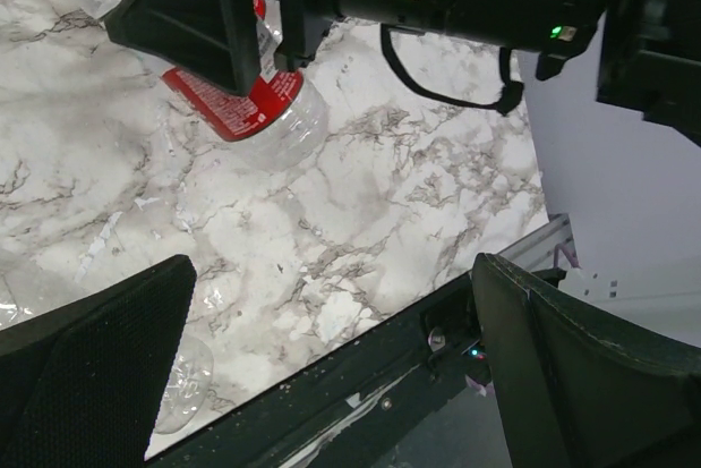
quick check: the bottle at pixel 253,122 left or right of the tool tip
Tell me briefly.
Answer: Relative to my fingers, the bottle at pixel 253,122 is on my left.
